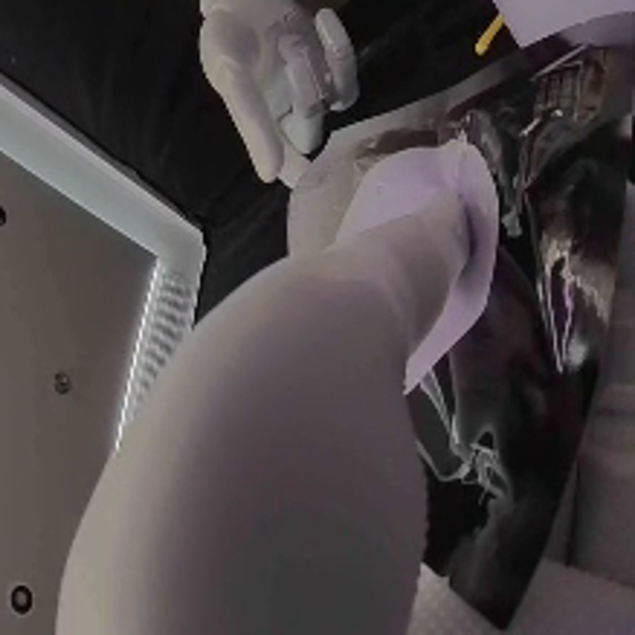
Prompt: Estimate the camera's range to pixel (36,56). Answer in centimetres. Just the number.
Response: 110.1

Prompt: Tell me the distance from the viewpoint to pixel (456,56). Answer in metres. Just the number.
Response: 0.899

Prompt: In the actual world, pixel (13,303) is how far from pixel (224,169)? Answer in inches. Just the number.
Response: 34.4

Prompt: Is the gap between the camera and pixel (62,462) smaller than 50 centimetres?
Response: Nope.

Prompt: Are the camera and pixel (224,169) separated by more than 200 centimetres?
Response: Nope.

